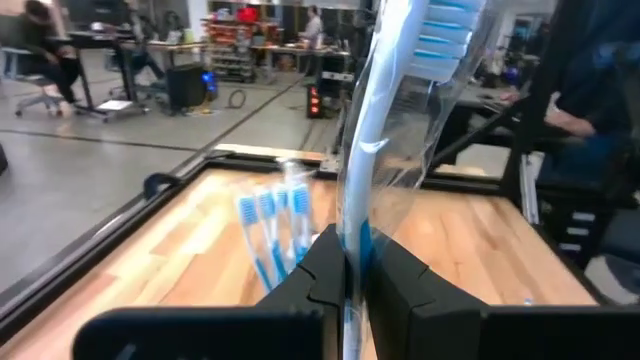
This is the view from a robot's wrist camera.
the spot at (379, 118) depth: 76 mm
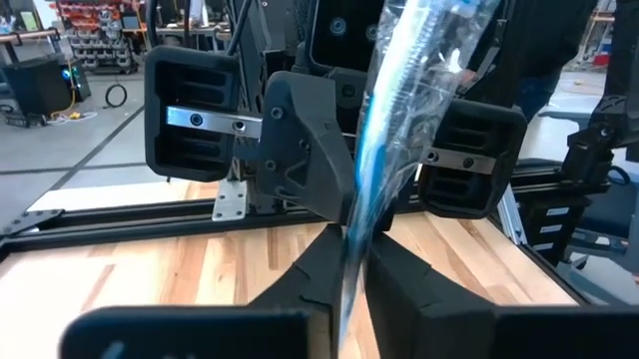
the spot at (475, 249) depth: 506 mm
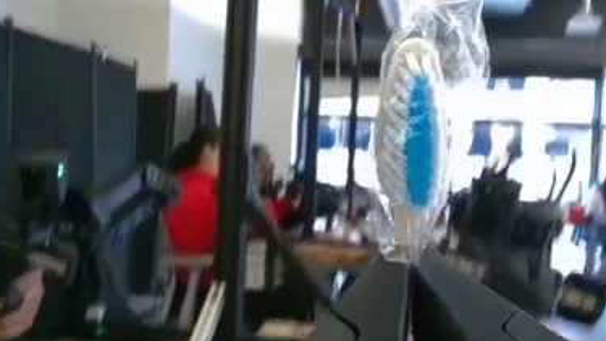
the spot at (99, 16) depth: 3953 mm
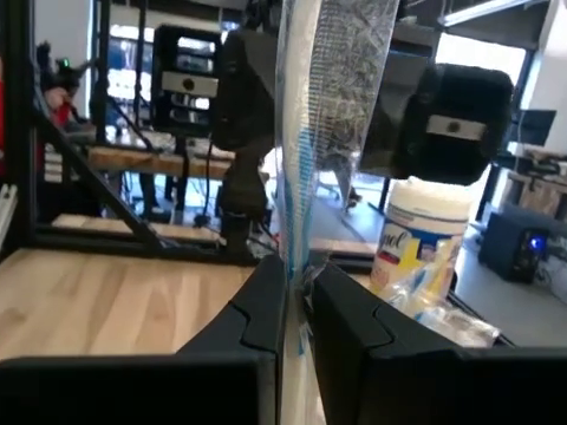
the spot at (93, 379) depth: 33 mm
